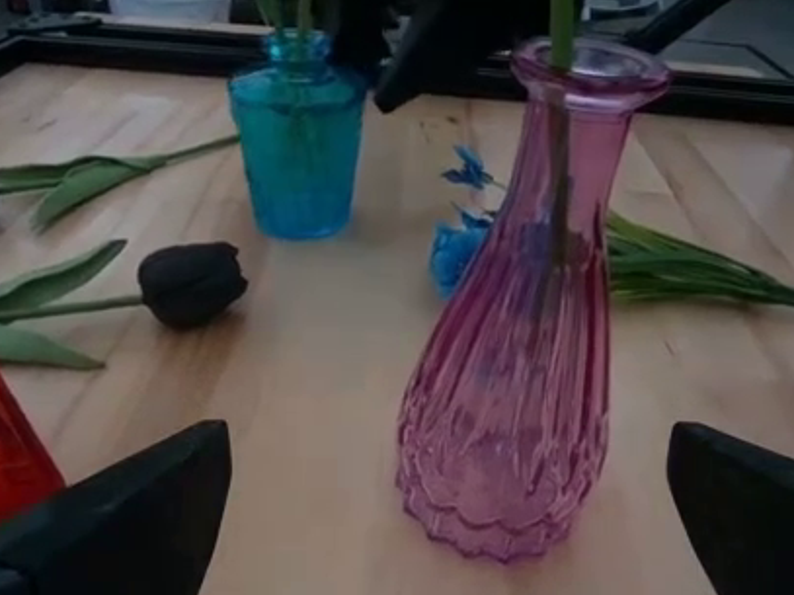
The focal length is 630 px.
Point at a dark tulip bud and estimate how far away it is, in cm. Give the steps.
Pixel: (194, 281)
Edge pixels: (142, 297), (241, 272)
Apparent span = sqrt((241 - 142)^2 + (297 - 272)^2) = 102 px
Actual span: about 4.2 cm
Depth = focal length * actual span / apparent span = 630 * 4.2 / 102 = 25.9 cm
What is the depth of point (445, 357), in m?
0.180
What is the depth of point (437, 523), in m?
0.200
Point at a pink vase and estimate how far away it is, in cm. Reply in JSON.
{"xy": [506, 396], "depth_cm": 17.3}
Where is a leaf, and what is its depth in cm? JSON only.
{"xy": [34, 289], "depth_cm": 27.4}
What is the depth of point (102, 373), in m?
0.259
